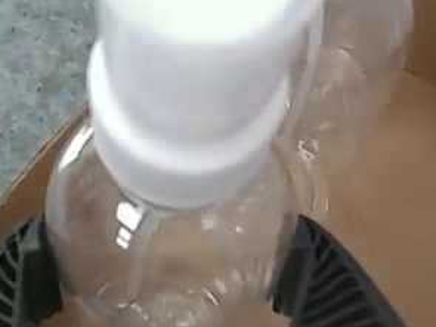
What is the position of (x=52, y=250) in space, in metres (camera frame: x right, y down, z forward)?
(-0.028, 0.015, 0.113)

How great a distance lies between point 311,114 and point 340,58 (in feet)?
0.063

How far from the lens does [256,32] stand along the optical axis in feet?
0.177

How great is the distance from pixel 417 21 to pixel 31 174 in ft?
0.441

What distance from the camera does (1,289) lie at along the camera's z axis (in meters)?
0.098

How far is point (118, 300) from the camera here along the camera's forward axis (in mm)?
111

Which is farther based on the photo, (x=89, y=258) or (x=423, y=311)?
(x=423, y=311)

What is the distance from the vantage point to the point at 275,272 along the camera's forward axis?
116 mm

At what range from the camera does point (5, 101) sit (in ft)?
0.734

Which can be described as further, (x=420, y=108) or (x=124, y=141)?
(x=420, y=108)

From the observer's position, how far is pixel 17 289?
0.098 metres

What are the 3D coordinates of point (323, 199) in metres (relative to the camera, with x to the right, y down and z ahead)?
(0.032, 0.011, 0.210)

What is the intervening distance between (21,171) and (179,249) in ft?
0.411

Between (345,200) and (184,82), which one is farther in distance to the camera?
(345,200)

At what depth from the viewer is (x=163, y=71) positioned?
0.188 ft

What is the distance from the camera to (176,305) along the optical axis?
0.109 meters

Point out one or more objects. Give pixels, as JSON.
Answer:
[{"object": "clear bottle", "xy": [169, 233]}]

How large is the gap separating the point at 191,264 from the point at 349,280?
0.082ft
